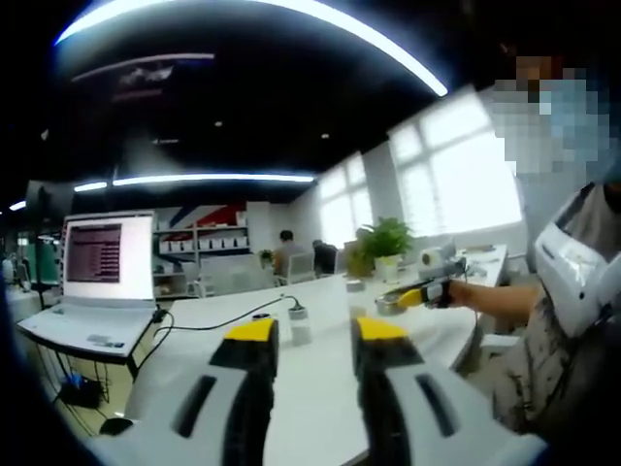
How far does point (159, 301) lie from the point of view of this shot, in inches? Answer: About 142.0 inches.
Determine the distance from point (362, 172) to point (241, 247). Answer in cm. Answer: About 348.2 centimeters.
